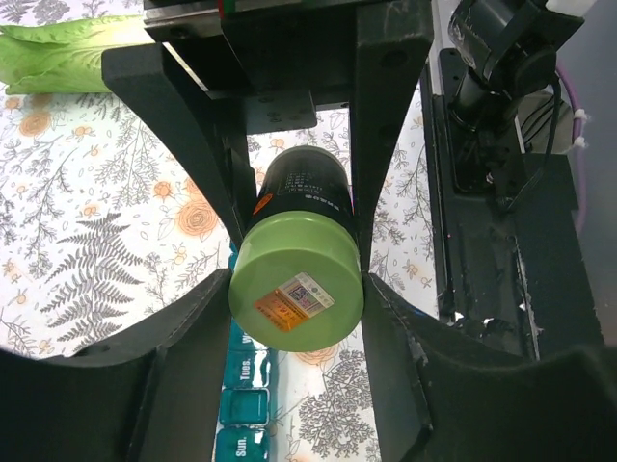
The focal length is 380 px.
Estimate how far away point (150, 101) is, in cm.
12.2
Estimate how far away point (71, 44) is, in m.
0.413
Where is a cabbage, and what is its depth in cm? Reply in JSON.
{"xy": [54, 58], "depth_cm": 42.0}
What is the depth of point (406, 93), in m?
0.124
